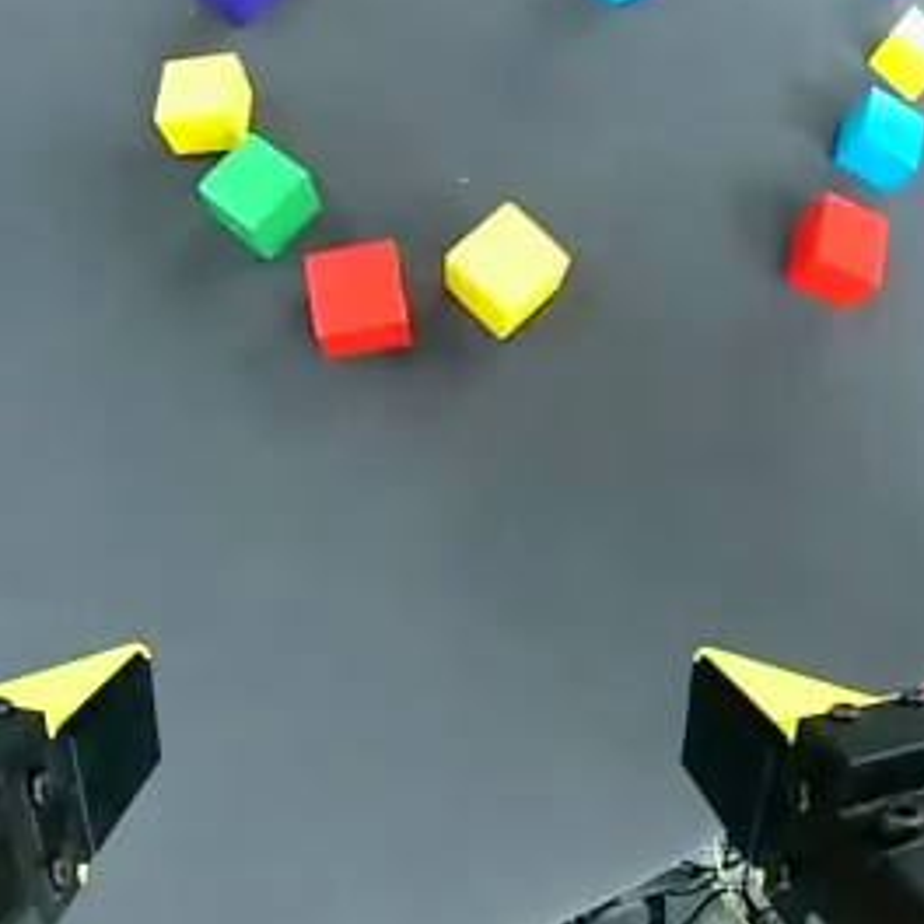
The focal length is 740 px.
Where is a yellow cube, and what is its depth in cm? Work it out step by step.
Position in the image: (505, 267)
Edge pixels: (467, 305), (542, 231)
Apparent span = √((542 - 467)² + (305 - 231)²) = 105 px
Physical span ≈ 3.6 cm
Depth = focal length · physical span / apparent span = 740 · 3.6 / 105 = 25.4 cm
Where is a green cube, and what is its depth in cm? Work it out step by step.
Position in the image: (264, 197)
Edge pixels: (230, 225), (295, 161)
Apparent span = √((295 - 230)² + (225 - 161)²) = 91 px
Physical span ≈ 3.2 cm
Depth = focal length · physical span / apparent span = 740 · 3.2 / 91 = 26.0 cm
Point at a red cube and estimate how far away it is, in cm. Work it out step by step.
Position in the image: (358, 302)
Edge pixels: (313, 307), (403, 292)
Apparent span = √((403 - 313)² + (307 - 292)²) = 91 px
Physical span ≈ 3.0 cm
Depth = focal length · physical span / apparent span = 740 · 3.0 / 91 = 24.4 cm
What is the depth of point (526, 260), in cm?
24.0
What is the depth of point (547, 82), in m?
0.29
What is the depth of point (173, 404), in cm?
26.5
